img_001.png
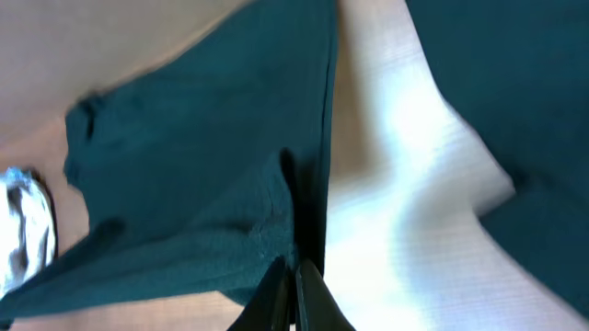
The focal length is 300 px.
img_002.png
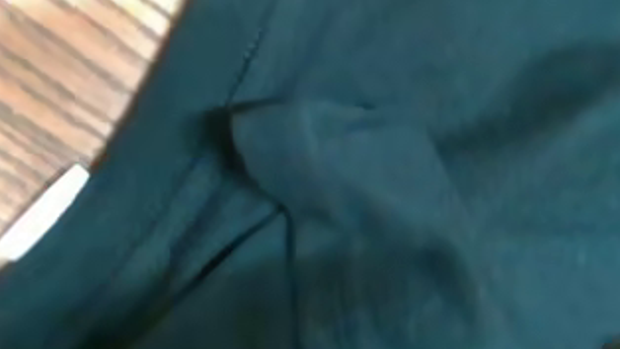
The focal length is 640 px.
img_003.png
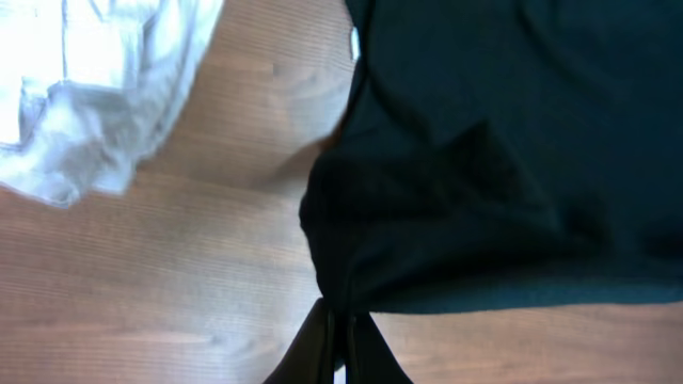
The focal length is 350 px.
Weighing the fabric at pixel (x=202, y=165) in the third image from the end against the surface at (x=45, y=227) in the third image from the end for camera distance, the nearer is the fabric at pixel (x=202, y=165) in the third image from the end.
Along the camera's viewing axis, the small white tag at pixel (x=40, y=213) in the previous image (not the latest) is 0.153 meters out.
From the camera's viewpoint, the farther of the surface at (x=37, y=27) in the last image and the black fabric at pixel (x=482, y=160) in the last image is the black fabric at pixel (x=482, y=160) in the last image.
